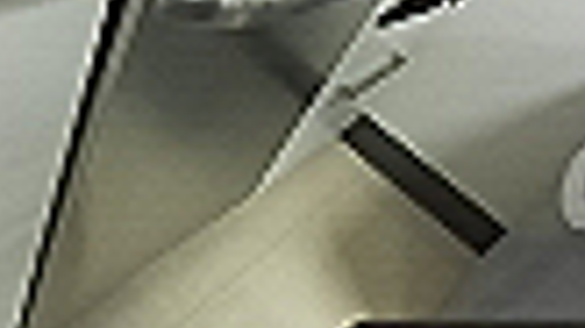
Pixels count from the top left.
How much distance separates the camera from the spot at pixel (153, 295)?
123.4 cm
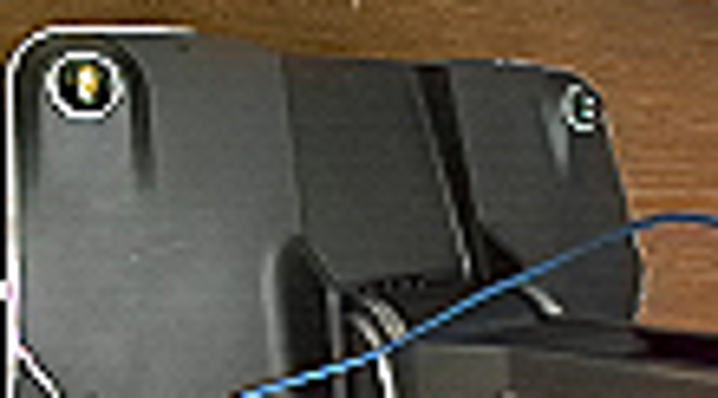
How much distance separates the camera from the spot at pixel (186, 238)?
46.1 cm
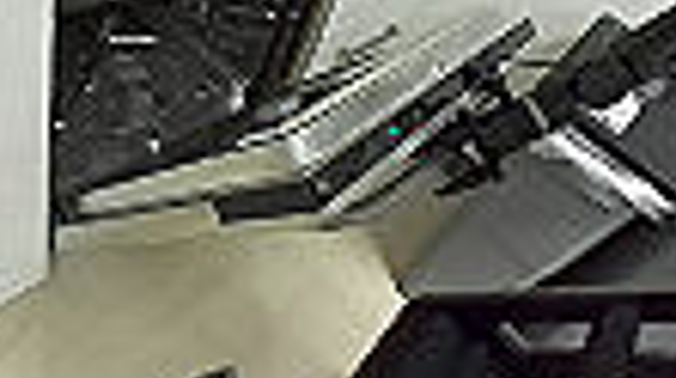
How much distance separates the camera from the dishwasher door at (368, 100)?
61.9 cm
